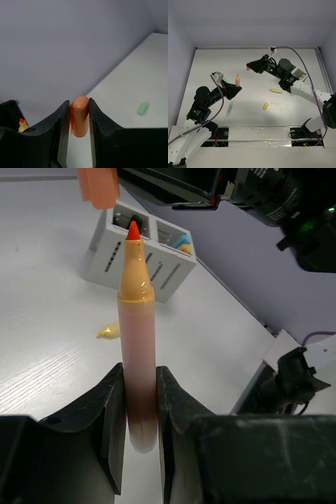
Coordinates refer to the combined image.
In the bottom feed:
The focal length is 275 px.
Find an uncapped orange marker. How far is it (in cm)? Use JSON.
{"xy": [138, 308], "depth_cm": 10.3}
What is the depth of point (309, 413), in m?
0.65
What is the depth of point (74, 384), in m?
0.42
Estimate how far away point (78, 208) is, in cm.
67.7
